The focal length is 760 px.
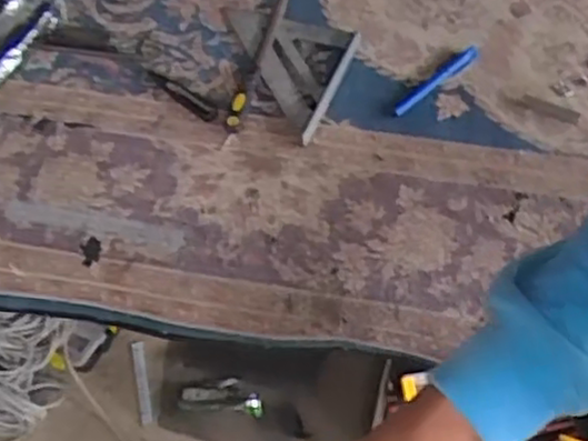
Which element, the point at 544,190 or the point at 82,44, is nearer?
the point at 544,190

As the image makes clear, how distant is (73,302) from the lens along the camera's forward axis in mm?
764

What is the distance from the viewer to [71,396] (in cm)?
151.1

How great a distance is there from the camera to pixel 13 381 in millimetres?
1452

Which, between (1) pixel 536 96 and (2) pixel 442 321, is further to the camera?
(1) pixel 536 96

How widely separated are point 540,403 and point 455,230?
1.156 feet

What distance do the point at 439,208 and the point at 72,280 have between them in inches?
14.39

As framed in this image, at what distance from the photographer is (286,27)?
91.4 cm

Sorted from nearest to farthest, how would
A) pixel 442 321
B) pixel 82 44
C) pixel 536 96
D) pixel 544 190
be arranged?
pixel 442 321 < pixel 544 190 < pixel 536 96 < pixel 82 44

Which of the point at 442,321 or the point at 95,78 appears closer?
the point at 442,321

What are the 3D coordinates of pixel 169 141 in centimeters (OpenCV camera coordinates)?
(-13.3, -8.6, 82.9)

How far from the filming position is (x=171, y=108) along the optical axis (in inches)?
33.63

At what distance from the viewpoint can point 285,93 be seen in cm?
85.8

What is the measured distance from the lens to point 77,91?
887 millimetres

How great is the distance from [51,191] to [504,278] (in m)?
0.528

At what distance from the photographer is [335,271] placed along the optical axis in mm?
709

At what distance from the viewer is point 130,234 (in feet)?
2.495

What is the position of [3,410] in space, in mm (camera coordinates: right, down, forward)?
(-518, 340, 1429)

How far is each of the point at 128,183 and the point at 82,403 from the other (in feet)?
2.775

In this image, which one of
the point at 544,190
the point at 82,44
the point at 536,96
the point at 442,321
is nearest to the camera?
the point at 442,321

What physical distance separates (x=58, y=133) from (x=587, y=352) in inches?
25.12

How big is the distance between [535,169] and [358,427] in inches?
29.21

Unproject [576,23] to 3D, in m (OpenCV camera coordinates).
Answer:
(0.343, -0.239, 0.895)
